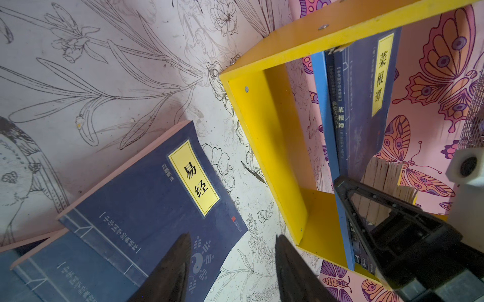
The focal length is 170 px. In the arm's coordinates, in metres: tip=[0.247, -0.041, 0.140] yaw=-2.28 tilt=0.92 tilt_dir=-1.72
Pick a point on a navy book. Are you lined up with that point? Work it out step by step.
Navy book: at (362, 62)
Spot straight below the gripper: (150, 202)
Offset right in the image ≈ 0.162 m
Offset up in the image ≈ 0.134 m
Image right, in the arm's axes = (cos(yaw), sin(yaw)) = (cos(-2.28), sin(-2.28)) = (-0.651, -0.759)
Image up, in the arm's axes = (-sin(yaw), cos(yaw)) = (0.759, -0.651)
Move = offset right · image right + offset up · image up = 0.162 · (-0.651, -0.759) + 0.134 · (0.759, -0.651) = (-0.004, -0.210) m
New position = tip + move = (0.247, -0.041) + (-0.004, -0.210) = (0.243, -0.251) m
Length of the move = √((-0.004)² + (-0.210)²) = 0.210 m
Lined up (within 0.02 m)? 0.210 ≥ 0.02, so no
